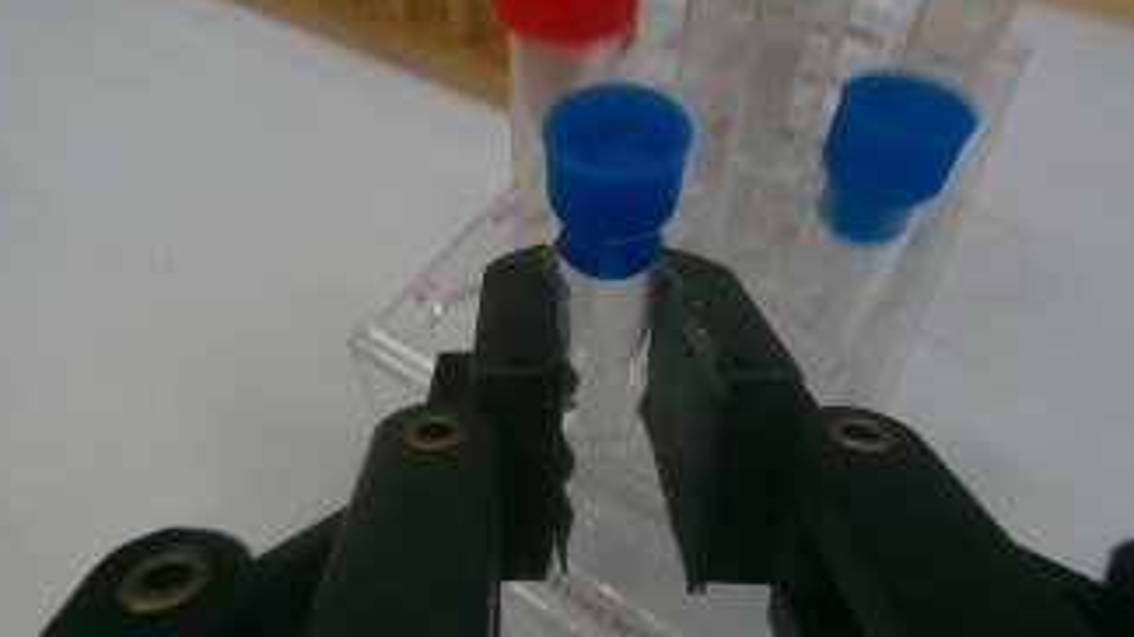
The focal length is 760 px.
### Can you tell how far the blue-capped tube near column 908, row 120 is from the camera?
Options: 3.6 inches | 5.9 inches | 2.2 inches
3.6 inches

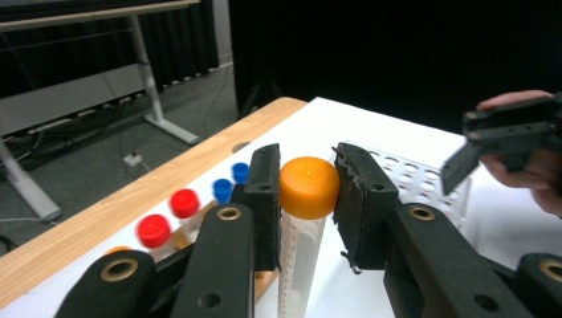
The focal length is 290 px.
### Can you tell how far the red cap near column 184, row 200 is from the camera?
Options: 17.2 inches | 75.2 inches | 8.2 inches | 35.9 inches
8.2 inches

